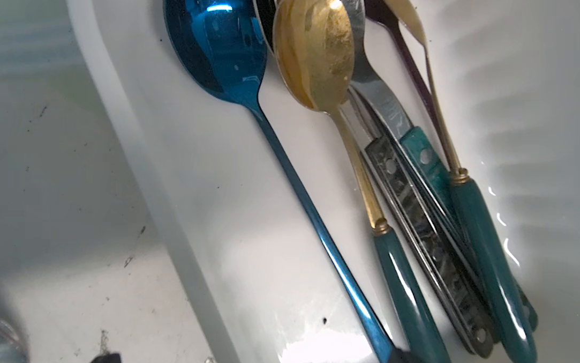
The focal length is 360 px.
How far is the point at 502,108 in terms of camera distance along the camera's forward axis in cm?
17.2

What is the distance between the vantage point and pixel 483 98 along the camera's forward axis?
0.18 m

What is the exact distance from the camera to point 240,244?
0.16 m

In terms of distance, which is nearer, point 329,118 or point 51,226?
point 51,226

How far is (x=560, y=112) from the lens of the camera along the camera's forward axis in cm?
15.3

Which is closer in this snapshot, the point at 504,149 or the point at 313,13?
the point at 313,13

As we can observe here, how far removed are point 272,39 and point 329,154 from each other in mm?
57

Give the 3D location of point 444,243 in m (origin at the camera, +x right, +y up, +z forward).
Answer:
(0.070, -0.026, 0.177)

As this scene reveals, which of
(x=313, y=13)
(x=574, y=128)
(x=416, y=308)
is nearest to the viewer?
(x=313, y=13)

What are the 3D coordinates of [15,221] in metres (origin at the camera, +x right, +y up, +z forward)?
(-0.107, -0.014, 0.132)

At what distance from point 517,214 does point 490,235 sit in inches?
1.51

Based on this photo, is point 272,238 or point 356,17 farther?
point 272,238

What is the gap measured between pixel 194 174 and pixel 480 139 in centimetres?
14.2

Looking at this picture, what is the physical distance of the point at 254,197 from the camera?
0.16m

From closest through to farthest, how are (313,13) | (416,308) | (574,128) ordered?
1. (313,13)
2. (574,128)
3. (416,308)

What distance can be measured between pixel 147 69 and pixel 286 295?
0.11 metres

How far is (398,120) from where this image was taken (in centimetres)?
16.2

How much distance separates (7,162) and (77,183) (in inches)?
1.04

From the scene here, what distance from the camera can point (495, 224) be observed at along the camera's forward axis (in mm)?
200

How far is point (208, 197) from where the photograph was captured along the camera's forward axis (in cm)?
15.3

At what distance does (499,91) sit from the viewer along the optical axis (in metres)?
0.17

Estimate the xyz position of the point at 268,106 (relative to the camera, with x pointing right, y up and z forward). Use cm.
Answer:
(-1.0, 3.1, 15.7)

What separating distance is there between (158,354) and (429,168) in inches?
5.43
